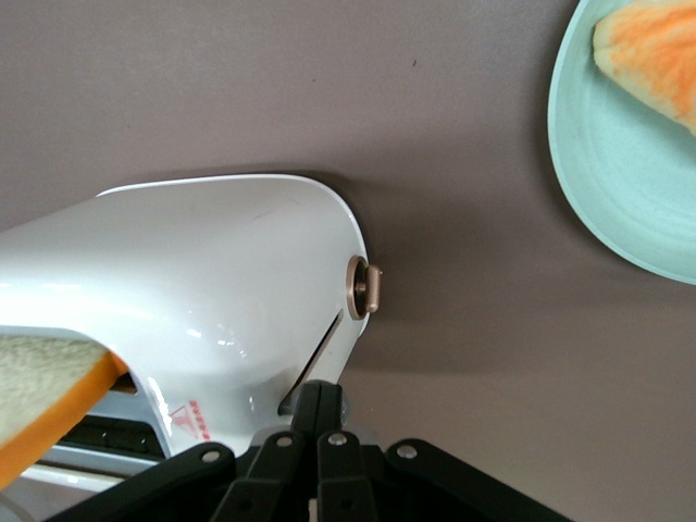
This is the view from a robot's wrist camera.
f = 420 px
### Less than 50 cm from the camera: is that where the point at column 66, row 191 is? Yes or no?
yes

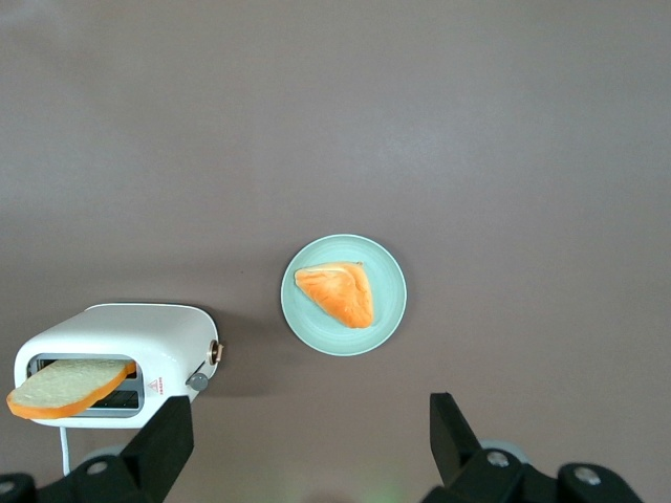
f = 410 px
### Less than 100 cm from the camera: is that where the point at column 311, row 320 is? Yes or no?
yes

